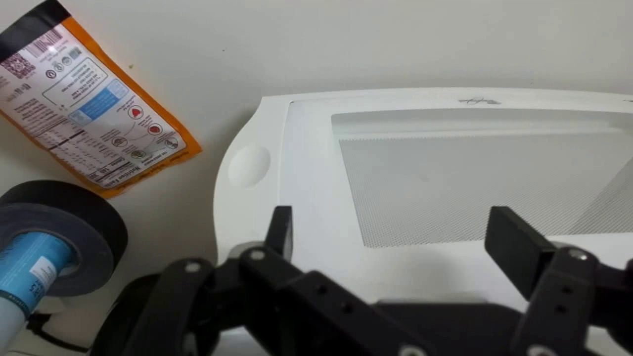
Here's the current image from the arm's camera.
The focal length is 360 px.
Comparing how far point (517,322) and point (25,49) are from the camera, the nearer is point (517,322).
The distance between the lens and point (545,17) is 37.5 centimeters.
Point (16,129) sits 39.6 centimeters from the camera.
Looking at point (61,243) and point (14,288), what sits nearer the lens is point (14,288).
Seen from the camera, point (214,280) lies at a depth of 11.1 centimeters.
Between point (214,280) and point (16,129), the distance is 42.2 centimeters.
